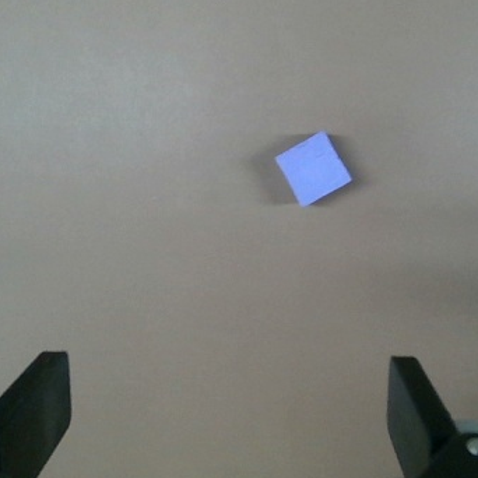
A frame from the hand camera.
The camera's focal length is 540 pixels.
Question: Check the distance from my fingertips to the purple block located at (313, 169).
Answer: About 41 centimetres.

